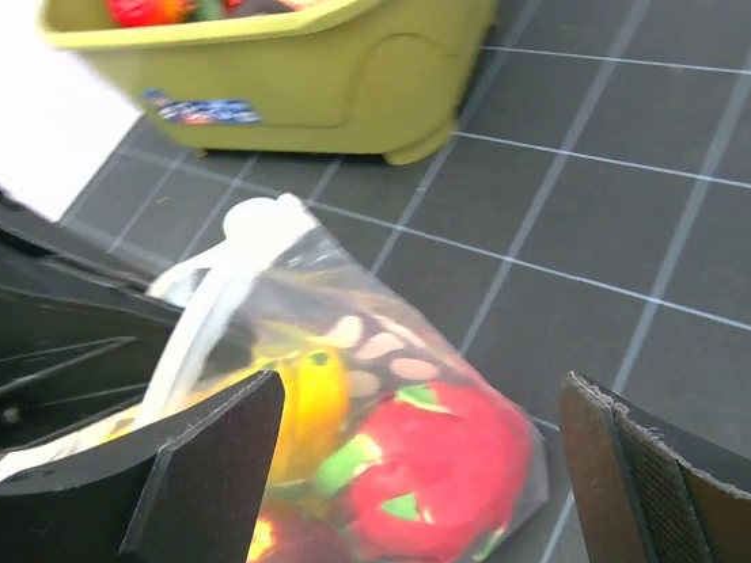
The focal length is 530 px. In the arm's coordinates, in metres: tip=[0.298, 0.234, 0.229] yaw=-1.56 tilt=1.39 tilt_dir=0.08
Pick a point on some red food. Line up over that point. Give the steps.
Red food: pixel (444, 460)
Going straight down, the gripper lands at: (523, 505)
Gap right in the image ≈ -0.027 m
Gap up in the image ≈ 0.011 m
Image right, in the arm's axes = (cos(yaw), sin(yaw)) = (cos(-1.56), sin(-1.56)) = (0.011, -1.000)
Image up, in the arm's axes = (-sin(yaw), cos(yaw)) = (1.000, 0.011)
Move = gap right × image right + gap up × image up = -0.027 × (0.011, -1.000) + 0.011 × (1.000, 0.011) = (0.011, 0.027) m
Target = tip + move = (0.298, 0.234) + (0.011, 0.027) = (0.309, 0.261) m
Distance to move = √(0.011² + 0.027²) = 0.029 m
Already lined up (within 0.02 m)? 0.029 ≥ 0.02, so no
